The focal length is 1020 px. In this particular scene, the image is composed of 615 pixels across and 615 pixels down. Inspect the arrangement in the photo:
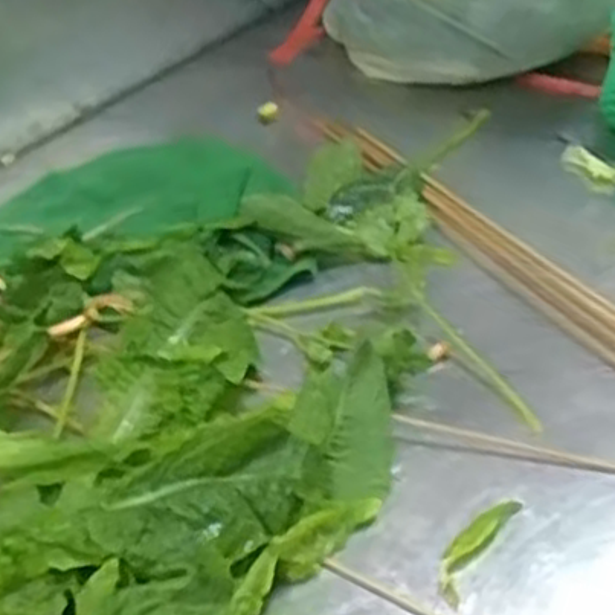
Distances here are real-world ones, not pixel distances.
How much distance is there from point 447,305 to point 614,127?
7.90 inches

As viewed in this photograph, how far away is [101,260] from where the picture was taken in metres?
0.649

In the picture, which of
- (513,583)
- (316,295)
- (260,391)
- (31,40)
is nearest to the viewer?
(513,583)

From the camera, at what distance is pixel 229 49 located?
2.997 feet

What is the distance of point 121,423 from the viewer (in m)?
0.565

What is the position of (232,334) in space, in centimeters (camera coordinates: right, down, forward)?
(-4.2, 1.6, 59.3)

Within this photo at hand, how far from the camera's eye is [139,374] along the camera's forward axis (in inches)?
22.35

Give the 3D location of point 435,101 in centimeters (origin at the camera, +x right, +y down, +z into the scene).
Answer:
(10.0, -16.2, 78.8)

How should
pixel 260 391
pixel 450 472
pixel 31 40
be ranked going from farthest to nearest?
pixel 31 40 → pixel 260 391 → pixel 450 472

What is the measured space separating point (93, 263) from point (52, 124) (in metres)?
0.215

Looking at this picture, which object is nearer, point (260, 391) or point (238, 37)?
point (260, 391)

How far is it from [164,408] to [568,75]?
40.5 cm

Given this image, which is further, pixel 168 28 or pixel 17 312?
pixel 168 28

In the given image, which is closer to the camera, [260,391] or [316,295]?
[260,391]

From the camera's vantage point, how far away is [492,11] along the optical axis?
70.8 cm

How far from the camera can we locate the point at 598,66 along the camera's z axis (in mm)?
750

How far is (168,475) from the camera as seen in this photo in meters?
0.484

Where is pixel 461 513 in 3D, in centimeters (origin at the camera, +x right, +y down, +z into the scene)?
(7.7, 10.3, 50.3)

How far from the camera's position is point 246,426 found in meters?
0.489

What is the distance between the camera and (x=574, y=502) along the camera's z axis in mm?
489

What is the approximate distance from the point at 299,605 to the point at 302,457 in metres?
0.070

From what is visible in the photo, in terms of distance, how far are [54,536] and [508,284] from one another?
12.03 inches

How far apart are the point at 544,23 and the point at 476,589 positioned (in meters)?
0.418
